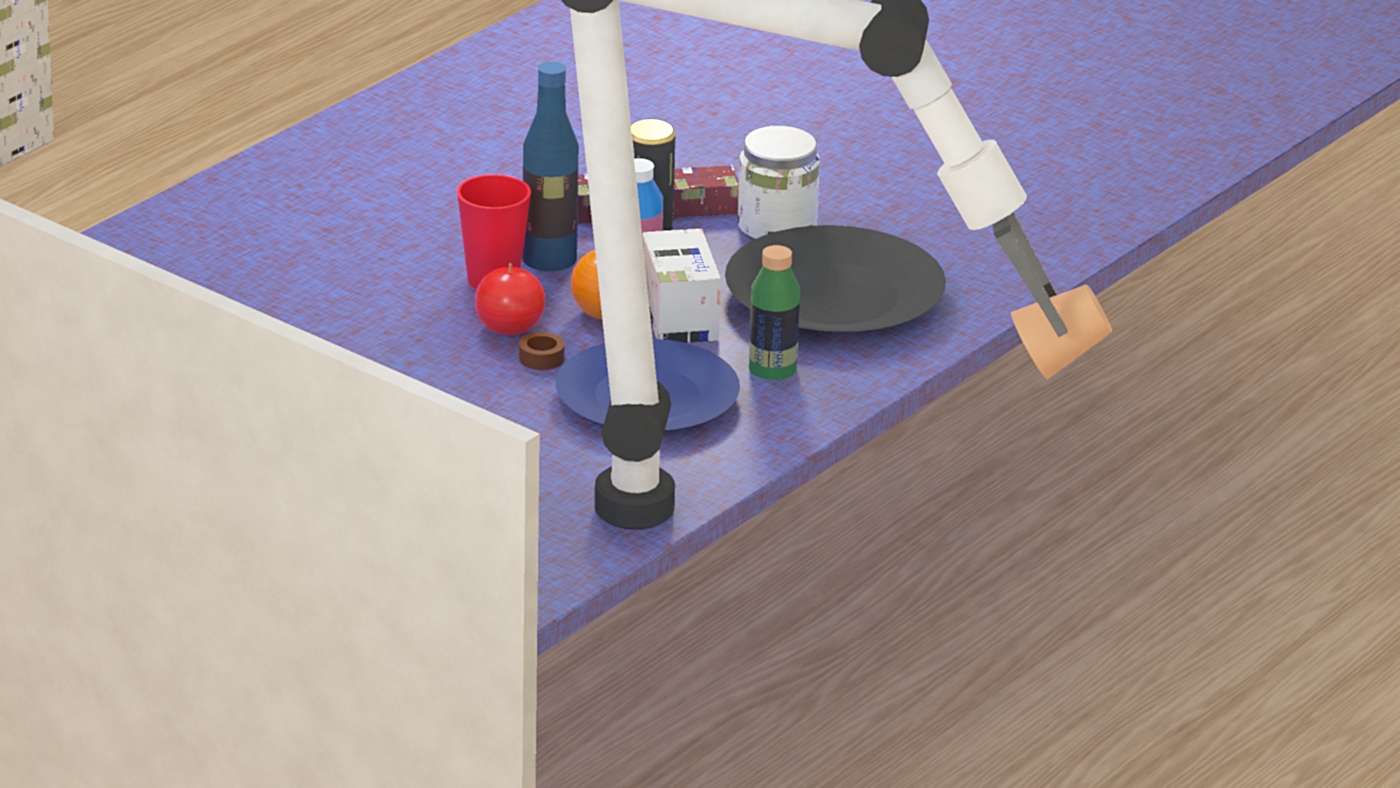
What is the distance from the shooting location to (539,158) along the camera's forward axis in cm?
520.7

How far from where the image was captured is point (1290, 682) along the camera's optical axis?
5721 mm

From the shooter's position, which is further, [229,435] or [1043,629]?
[1043,629]

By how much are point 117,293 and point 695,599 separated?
1.23 metres

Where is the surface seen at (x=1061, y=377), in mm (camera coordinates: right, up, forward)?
(470, 21, 6330)

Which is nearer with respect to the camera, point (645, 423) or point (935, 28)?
point (645, 423)

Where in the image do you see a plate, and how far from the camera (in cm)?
[846,276], 527.3 cm

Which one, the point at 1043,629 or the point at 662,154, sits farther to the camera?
the point at 1043,629

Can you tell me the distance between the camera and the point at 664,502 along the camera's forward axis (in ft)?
15.79

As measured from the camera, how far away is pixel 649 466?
4.80 meters

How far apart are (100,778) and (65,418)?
0.43 metres

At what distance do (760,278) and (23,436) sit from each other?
77.5 cm

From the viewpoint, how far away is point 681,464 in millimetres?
4930

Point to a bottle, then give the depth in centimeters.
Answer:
(774,317), 504.5 centimeters

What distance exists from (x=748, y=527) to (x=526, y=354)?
0.96 meters

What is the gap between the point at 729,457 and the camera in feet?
16.22

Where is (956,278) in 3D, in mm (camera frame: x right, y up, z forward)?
(278, 125, 5284)

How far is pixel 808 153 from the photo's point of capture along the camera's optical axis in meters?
5.30

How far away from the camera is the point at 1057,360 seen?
15.308ft
